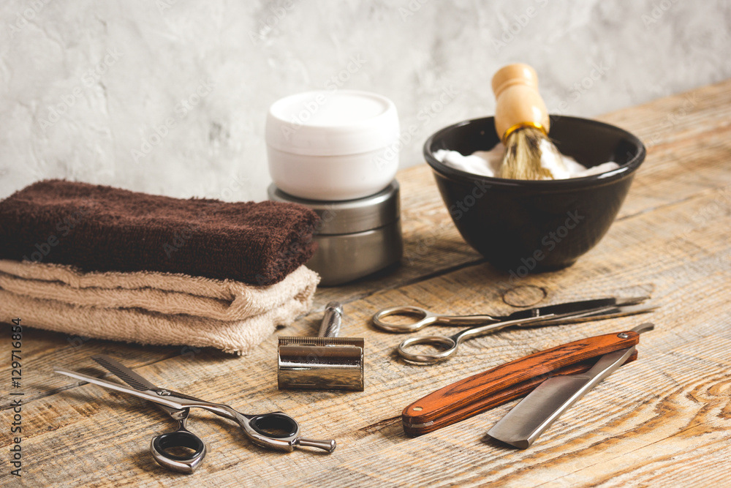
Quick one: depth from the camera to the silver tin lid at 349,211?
About 59 centimetres from the camera.
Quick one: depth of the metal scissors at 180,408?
About 49 centimetres from the camera.
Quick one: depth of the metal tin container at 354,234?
About 60 centimetres from the camera.
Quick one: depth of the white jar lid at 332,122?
About 58 centimetres from the camera.
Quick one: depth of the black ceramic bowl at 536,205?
About 56 centimetres from the camera.
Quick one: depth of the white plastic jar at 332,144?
About 57 centimetres from the camera.
